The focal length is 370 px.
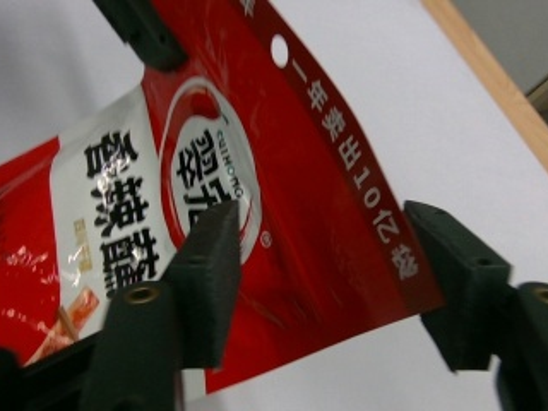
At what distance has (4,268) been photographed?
17.9 cm

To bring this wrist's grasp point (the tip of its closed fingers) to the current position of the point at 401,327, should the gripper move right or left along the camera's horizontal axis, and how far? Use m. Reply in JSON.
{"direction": "right", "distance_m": 0.073}

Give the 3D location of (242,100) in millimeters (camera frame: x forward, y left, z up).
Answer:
(132, 11, 37)

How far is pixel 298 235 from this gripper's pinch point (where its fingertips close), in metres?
0.014

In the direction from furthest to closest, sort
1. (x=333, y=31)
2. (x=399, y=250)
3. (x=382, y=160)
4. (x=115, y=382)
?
(x=333, y=31) → (x=382, y=160) → (x=399, y=250) → (x=115, y=382)

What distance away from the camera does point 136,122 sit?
7.25 inches

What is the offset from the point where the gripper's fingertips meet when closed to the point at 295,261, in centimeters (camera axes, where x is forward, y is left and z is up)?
(1.5, 0.6, -1.3)

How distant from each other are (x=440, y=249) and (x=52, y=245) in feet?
0.567

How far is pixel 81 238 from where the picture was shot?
0.178m

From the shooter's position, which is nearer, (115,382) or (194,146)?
(115,382)

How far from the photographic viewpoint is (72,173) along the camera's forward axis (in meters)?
0.190

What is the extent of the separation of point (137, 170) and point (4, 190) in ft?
0.258

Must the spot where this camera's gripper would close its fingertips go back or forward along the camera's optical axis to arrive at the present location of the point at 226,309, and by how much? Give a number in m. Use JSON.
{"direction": "back", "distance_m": 0.029}

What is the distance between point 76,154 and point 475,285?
0.190 metres

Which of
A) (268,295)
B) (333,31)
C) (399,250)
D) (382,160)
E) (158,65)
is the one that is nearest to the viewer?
(399,250)

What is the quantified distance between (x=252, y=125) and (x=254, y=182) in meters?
0.020

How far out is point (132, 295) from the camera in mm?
70

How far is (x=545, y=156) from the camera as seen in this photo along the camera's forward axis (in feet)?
1.302

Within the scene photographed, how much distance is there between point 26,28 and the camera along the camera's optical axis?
285mm

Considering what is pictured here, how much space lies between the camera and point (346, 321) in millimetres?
115

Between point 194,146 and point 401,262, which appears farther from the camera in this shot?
point 194,146

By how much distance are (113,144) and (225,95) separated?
78 millimetres

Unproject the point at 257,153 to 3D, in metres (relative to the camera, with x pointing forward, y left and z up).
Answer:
(0.132, 0.006, 0.018)

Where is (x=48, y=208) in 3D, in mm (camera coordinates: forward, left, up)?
(186, 110, -1)

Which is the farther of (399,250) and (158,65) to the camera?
(158,65)

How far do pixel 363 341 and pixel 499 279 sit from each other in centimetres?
18.4

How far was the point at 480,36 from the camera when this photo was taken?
1.352 metres
